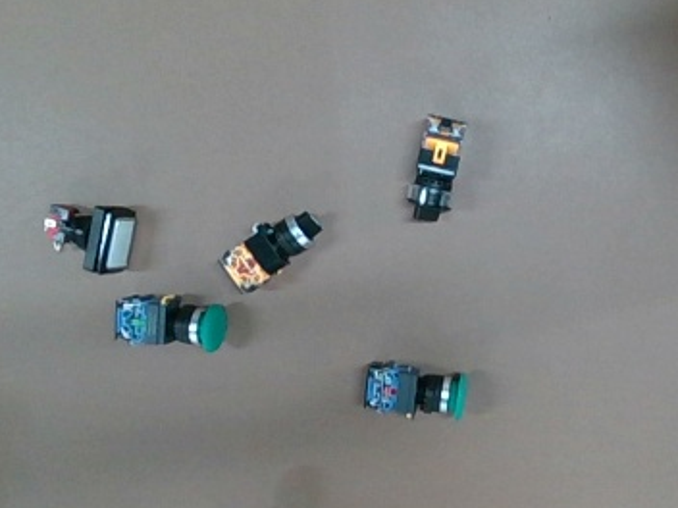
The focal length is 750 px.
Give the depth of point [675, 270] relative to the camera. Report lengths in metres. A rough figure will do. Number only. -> 0.56
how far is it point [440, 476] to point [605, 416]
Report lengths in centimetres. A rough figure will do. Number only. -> 15
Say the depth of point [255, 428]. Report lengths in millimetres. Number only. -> 623
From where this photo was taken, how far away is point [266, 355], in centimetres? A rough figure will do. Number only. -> 61
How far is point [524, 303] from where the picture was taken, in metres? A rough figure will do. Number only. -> 0.58
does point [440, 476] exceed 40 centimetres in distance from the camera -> yes
